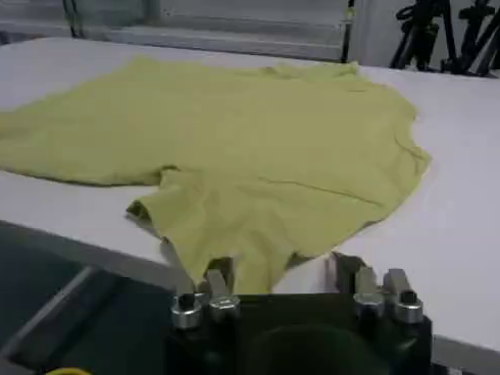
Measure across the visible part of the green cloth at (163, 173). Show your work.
Actual span: about 37.3 cm
Opposite edges: (1, 168), (417, 182)
Span in pixels = sqrt((417 - 1)^2 + (182 - 168)^2) = 416 px
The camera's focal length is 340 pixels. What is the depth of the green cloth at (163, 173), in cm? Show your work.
Distance from the camera = focal length * actual span / span in pixels = 340 * 37.3 / 416 = 30.5 cm
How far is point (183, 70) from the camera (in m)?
0.517
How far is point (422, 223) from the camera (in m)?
0.254
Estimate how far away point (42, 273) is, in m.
1.040
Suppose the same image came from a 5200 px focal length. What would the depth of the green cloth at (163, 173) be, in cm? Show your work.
Distance from the camera = focal length * actual span / span in pixels = 5200 * 37.3 / 416 = 466.2 cm
